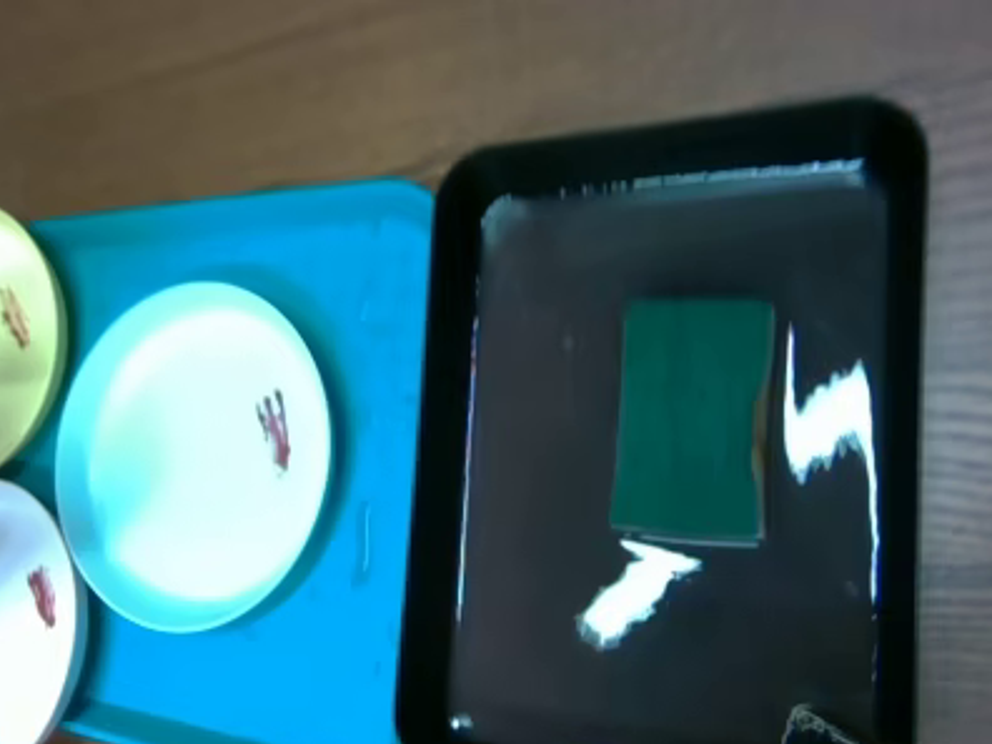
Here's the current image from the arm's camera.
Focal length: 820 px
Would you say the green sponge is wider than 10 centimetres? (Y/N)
N.
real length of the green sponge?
9.3 centimetres.
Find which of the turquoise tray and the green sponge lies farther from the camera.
The turquoise tray.
